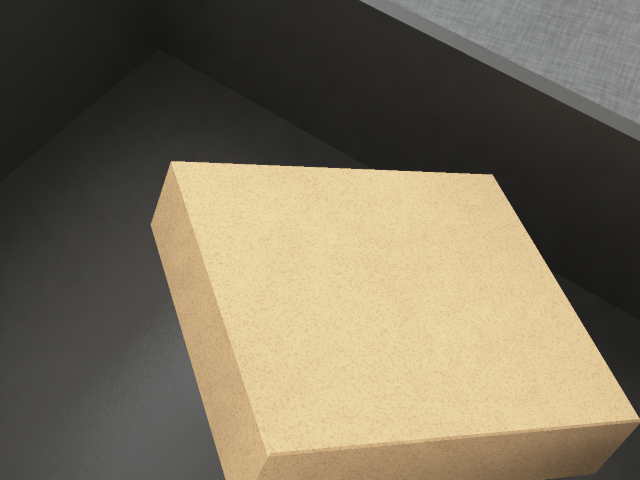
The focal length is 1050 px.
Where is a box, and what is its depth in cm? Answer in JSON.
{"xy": [379, 328], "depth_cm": 39.0}
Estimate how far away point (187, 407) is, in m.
0.514
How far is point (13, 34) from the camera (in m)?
0.541
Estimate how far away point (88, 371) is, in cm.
52.4
